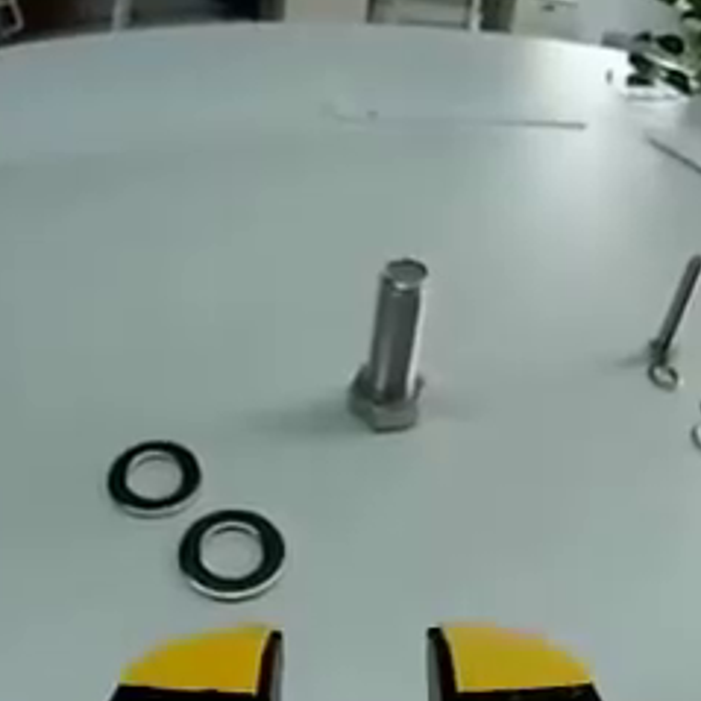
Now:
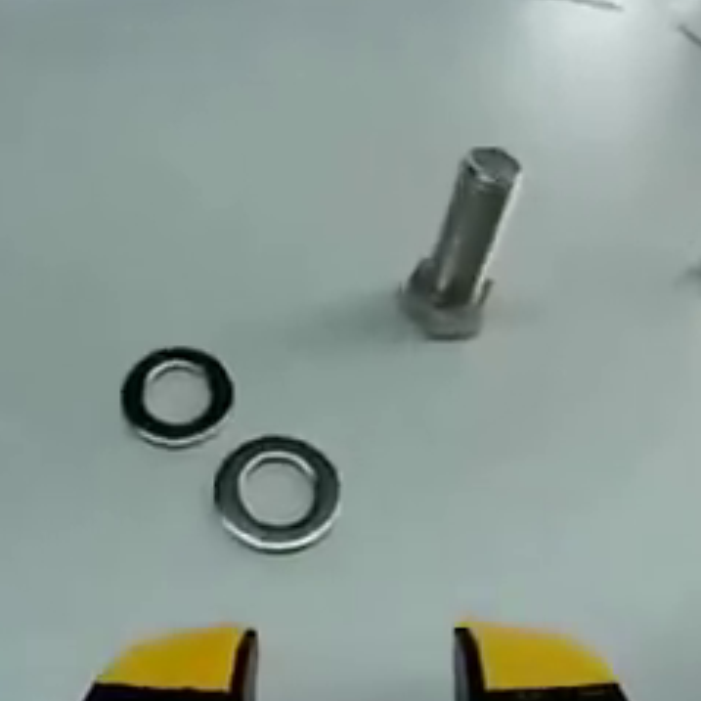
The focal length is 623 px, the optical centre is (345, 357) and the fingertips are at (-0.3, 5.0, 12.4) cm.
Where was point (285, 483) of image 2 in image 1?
[238, 546]
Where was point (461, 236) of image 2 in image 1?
[389, 339]
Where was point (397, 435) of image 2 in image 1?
[344, 512]
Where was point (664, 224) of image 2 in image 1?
[605, 320]
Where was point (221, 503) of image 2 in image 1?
[185, 562]
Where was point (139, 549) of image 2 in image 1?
[114, 597]
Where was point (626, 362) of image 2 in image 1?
[558, 441]
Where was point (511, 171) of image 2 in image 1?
[421, 277]
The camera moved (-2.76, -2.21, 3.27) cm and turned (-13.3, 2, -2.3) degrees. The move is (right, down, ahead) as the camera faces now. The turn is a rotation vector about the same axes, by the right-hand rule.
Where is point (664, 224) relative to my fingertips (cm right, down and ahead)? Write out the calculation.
Match in image 1: (605, 320)
Lens distortion: too large to triangulate
Estimated depth: about 29.2 cm
Right of the camera: about 16.8 cm
Down from the camera: about -7.0 cm
From the fingertips = (right, down, depth) - fingertips = (16.8, -7.0, 29.2) - (-0.3, 5.0, 12.4) = (17.1, -12.0, 16.8) cm
If I closed now, would that point be between the fingertips? no
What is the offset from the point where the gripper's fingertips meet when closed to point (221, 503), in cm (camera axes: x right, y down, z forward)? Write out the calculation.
Match in image 1: (185, 562)
Lens distortion: too large to triangulate
Estimated depth: about 17.2 cm
Right of the camera: about -3.5 cm
Down from the camera: about 4.2 cm
From the fingertips = (right, down, depth) - fingertips = (-3.5, 4.2, 17.2) - (-0.3, 5.0, 12.4) = (-3.2, -0.8, 4.8) cm
If I closed now, would that point be between the fingertips? no
